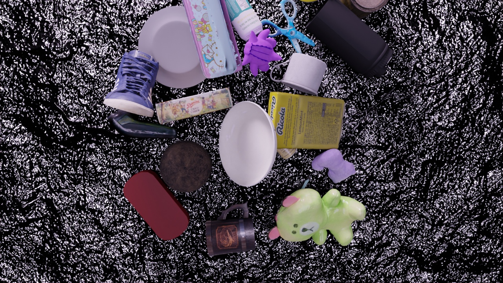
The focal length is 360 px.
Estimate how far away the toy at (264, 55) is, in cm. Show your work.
Edges: (253, 31), (253, 75)
Physical size across the view ~ 9.3 cm
Size in pixels = 75 - 31 = 44 px
Distance from the camera = focal length * physical size / size in pixels = 360 * 9.3 / 44 = 76.1 cm
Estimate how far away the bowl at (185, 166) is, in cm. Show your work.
Edges: (159, 166), (212, 166)
Physical size across the view ~ 12.0 cm
Size in pixels = 212 - 159 = 53 px
Distance from the camera = focal length * physical size / size in pixels = 360 * 12.0 / 53 = 81.5 cm
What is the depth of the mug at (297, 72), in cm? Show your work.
Edges: (271, 68), (320, 85)
Physical size across the view ~ 11.2 cm
Size in pixels = sqrt((320 - 271)**2 + (85 - 68)**2) = 52 px
Distance from the camera = focal length * physical size / size in pixels = 360 * 11.2 / 52 = 77.5 cm
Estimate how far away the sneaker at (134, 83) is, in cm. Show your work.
Edges: (145, 53), (125, 111)
Physical size across the view ~ 12.1 cm
Size in pixels = sqrt((145 - 125)**2 + (111 - 53)**2) = 61 px
Distance from the camera = focal length * physical size / size in pixels = 360 * 12.1 / 61 = 71.4 cm
